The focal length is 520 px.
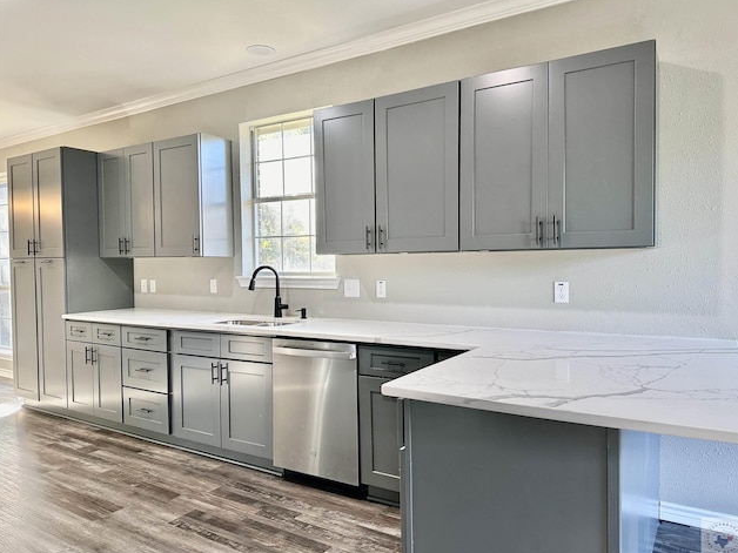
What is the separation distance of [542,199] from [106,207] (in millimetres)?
3727

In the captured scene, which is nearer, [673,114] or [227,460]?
[673,114]

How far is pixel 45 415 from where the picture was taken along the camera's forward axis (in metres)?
4.58

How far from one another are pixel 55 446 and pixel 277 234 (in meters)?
2.22

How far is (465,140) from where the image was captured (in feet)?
8.71

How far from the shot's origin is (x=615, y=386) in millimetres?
1554

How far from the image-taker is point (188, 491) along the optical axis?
296cm

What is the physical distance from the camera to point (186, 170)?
12.8ft

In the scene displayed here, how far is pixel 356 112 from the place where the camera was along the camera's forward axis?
2.99 m

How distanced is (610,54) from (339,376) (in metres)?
2.05

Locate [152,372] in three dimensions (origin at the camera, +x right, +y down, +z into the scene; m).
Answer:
(-1.57, 0.70, 3.73)

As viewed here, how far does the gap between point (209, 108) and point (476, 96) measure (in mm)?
2513

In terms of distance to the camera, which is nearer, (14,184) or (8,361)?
(14,184)

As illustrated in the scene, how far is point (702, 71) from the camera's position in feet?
8.01

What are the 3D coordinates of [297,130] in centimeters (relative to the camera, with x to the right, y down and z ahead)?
(-53, -109, 386)

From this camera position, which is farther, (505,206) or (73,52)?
(73,52)

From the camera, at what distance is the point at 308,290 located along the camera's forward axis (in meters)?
3.73

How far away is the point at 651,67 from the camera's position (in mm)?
2201

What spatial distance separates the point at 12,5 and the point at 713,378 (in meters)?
3.78

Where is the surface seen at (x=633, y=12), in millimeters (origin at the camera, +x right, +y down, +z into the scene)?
(1331, -1328, 2585)

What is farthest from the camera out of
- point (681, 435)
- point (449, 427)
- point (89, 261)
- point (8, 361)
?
point (8, 361)

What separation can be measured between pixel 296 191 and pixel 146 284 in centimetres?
189

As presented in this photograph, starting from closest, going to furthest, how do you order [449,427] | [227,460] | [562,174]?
[449,427] < [562,174] < [227,460]
